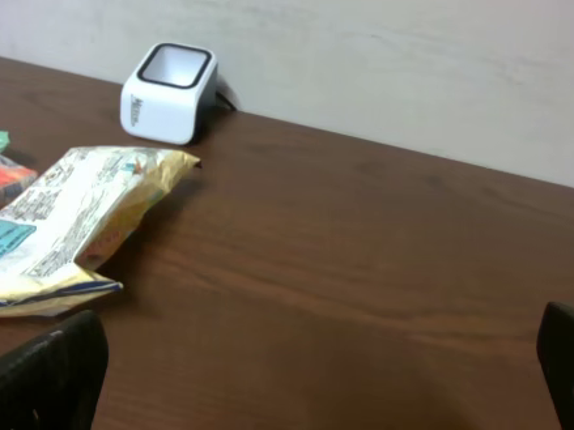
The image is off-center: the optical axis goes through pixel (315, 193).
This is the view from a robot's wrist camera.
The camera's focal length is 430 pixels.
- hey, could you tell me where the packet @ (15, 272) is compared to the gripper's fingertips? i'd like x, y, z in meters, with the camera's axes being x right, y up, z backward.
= [-0.175, -0.012, -0.150]
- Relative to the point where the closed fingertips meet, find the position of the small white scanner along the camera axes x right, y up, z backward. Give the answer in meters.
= [-0.166, 0.152, -0.389]
